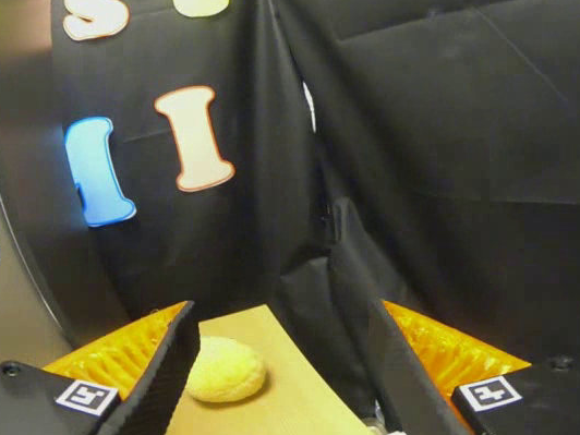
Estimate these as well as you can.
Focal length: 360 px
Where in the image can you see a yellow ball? (226, 369)
